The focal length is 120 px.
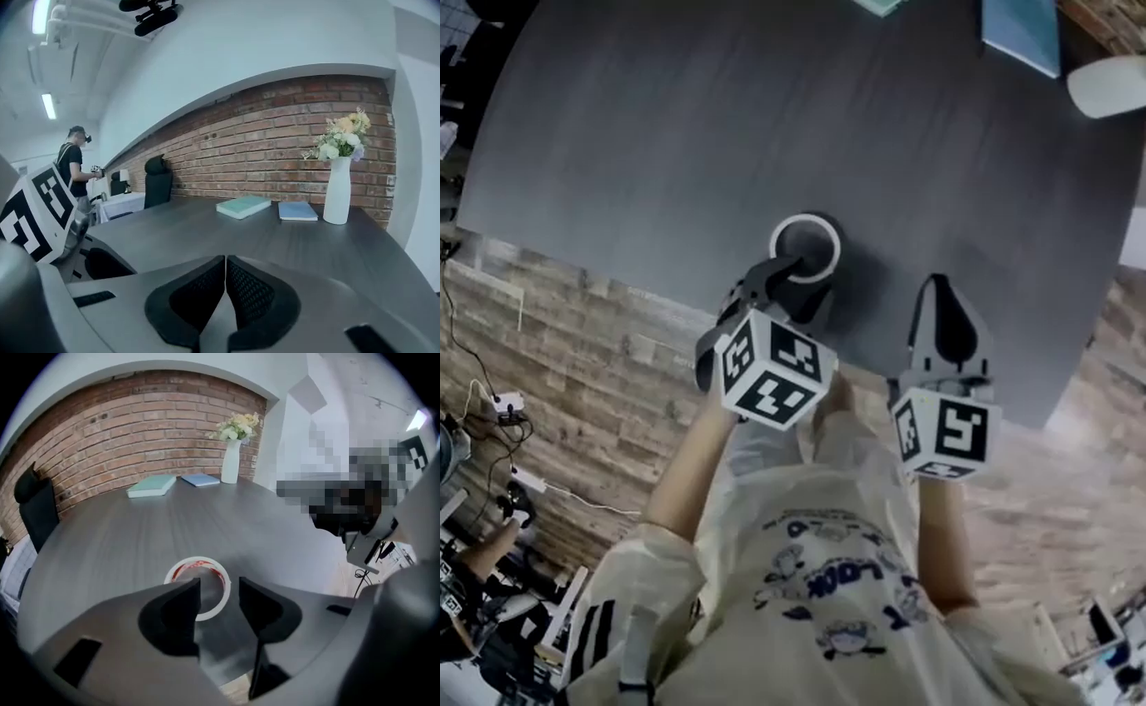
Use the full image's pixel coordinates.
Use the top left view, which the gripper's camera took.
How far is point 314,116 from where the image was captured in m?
0.526

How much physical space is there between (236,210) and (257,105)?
2.002 ft

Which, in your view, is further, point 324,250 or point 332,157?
point 332,157

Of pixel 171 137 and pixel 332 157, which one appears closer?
pixel 332 157

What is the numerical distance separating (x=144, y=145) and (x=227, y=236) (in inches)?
63.65

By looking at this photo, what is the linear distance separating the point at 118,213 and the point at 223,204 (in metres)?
1.207

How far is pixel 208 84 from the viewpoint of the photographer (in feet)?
2.312

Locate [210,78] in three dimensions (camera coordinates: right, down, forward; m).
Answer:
(-0.065, -0.610, 0.689)

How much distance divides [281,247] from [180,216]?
0.480 meters

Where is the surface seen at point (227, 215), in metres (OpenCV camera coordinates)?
(0.035, 0.175, 0.547)

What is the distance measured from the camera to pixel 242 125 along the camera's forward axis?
0.752m

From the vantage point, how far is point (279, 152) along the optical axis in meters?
0.645

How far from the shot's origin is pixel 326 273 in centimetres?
15.5

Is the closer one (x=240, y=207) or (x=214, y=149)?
(x=240, y=207)

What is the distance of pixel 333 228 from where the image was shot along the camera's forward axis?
303 mm

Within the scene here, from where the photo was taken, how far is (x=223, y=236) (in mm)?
369

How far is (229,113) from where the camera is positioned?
0.794 metres
